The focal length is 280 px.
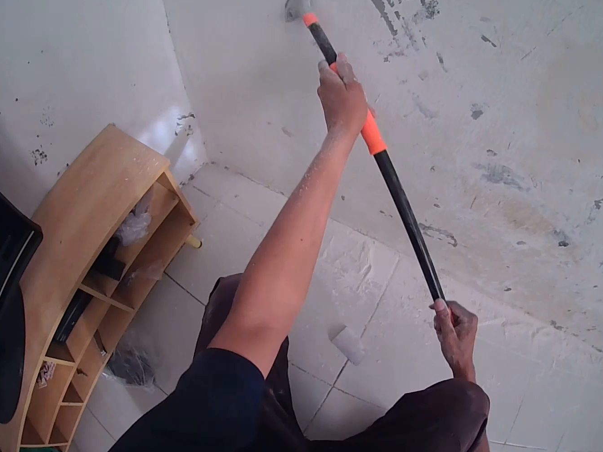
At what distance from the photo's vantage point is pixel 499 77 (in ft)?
0.910

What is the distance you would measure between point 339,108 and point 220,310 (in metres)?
0.323

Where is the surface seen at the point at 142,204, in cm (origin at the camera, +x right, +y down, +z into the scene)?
(-37.4, -4.6, 57.4)

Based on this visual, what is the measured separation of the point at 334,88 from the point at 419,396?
0.452 meters

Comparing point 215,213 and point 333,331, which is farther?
point 215,213

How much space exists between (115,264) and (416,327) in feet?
2.616

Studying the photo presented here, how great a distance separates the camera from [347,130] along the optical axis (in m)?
0.343

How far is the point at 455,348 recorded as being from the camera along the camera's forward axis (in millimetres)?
377

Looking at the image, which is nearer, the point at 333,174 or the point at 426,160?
the point at 333,174

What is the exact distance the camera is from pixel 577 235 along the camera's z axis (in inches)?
14.10

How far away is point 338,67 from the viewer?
1.135ft

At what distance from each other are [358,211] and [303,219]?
476 millimetres

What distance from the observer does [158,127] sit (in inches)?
29.41

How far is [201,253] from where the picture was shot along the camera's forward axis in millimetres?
833

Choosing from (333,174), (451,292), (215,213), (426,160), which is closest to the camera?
(333,174)

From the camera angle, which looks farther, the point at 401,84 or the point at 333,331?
the point at 333,331

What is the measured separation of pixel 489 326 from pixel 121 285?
1.064m

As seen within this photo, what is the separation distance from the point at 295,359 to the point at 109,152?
2.272ft

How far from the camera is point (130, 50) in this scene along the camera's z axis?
51.4 centimetres

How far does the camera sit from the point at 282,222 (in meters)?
0.337

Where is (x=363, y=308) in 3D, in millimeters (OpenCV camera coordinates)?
(168, 231, 733)

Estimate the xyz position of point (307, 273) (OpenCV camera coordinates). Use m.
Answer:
(0.007, 0.058, 0.335)

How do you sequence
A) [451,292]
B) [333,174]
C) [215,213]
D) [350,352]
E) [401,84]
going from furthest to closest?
[215,213] → [451,292] → [350,352] → [401,84] → [333,174]
